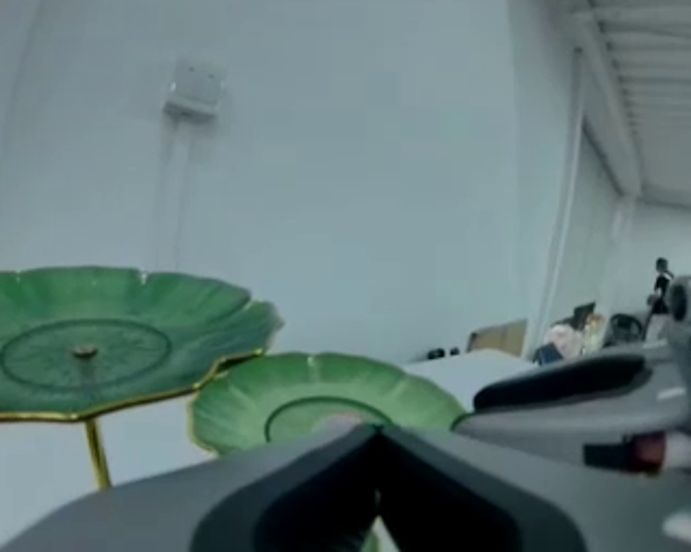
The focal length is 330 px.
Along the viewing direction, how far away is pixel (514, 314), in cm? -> About 147.9 cm from the camera.
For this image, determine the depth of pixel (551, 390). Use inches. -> Around 6.2 in.
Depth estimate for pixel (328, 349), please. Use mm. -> It's roughly 776 mm from the lens.
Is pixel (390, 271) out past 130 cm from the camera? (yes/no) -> No.
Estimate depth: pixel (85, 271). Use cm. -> 17.3 cm or so.
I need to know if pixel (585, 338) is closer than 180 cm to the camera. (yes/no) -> No.
